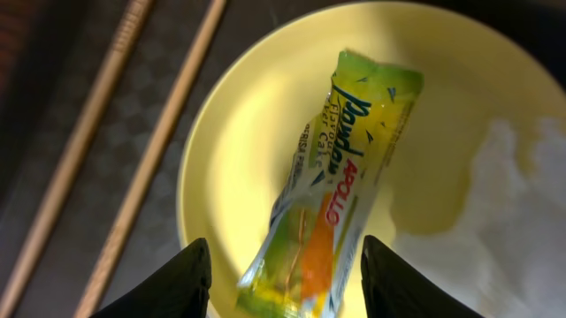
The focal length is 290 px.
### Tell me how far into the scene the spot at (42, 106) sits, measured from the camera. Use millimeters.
172

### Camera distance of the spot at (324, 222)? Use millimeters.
140

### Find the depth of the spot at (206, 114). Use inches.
5.6

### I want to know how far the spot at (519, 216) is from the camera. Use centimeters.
14.5

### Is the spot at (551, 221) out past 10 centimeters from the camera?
yes

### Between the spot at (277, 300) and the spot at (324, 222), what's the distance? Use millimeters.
43

